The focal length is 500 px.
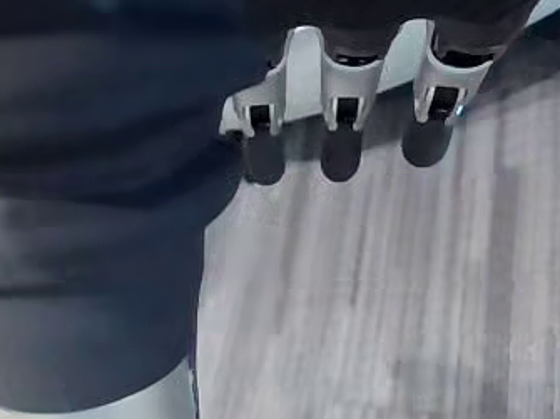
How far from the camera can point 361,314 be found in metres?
0.763

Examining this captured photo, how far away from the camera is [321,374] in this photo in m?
0.749

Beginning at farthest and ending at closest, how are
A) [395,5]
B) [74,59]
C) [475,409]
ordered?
[475,409]
[395,5]
[74,59]

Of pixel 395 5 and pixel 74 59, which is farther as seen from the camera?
pixel 395 5

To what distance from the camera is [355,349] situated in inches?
29.14

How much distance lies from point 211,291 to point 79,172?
941 mm

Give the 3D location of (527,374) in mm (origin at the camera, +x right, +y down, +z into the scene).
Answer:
(303, 203, 608)

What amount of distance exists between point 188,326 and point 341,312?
0.744 m

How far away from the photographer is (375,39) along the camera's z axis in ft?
0.366

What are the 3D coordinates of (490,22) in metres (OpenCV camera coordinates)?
(0.035, -0.030, 0.089)

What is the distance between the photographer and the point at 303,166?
0.991 m

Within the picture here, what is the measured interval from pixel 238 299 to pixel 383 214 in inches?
11.96

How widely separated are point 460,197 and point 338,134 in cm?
64.5

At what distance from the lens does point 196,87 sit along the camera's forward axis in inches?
1.98

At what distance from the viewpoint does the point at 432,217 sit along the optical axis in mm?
782

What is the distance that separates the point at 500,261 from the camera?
69.5 centimetres

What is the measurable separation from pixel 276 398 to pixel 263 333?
117mm

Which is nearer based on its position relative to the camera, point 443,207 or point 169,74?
point 169,74

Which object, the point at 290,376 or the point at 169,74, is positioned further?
the point at 290,376

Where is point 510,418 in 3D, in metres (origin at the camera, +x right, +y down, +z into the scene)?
(0.279, 0.253, 0.593)

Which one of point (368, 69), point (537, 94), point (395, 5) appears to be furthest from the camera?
point (537, 94)

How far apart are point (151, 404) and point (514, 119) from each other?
32.67 inches

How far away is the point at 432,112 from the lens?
147 millimetres
